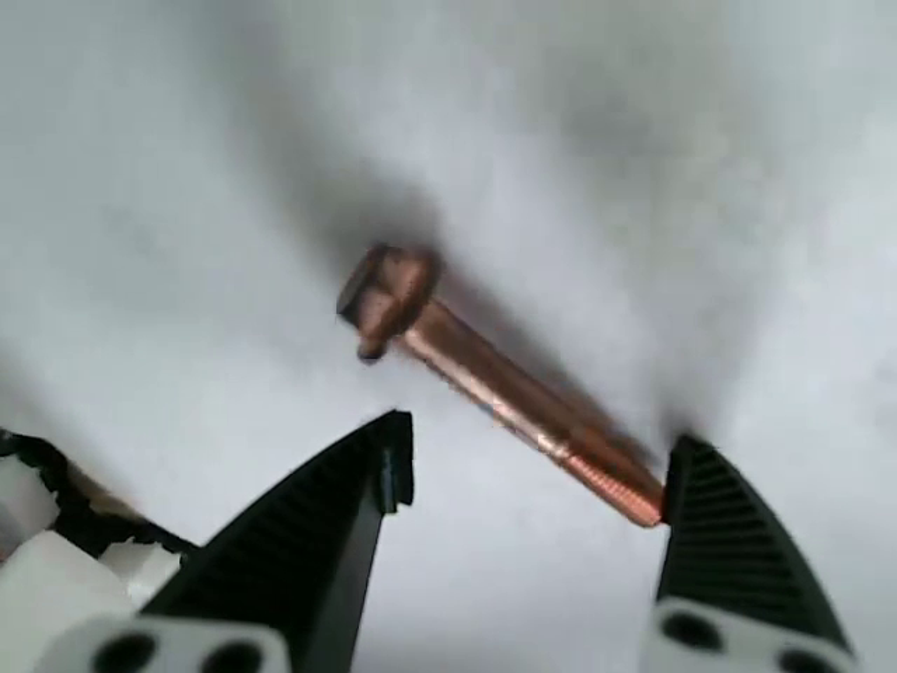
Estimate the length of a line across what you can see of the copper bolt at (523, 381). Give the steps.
Actual size ≈ 6.5 cm
Edge pixels: (349, 277), (644, 454)
Apparent size = √((644 - 349)² + (454 - 277)²) = 344 px
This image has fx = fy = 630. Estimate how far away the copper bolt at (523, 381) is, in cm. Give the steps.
Depth = focal length × actual size / apparent size = 630 × 6.5 / 344 = 11.9 cm
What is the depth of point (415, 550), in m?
0.18
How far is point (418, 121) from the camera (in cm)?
9.3
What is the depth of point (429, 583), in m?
0.19
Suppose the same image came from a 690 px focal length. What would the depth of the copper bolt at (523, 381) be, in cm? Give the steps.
Depth = focal length × actual size / apparent size = 690 × 6.5 / 344 = 13.0 cm
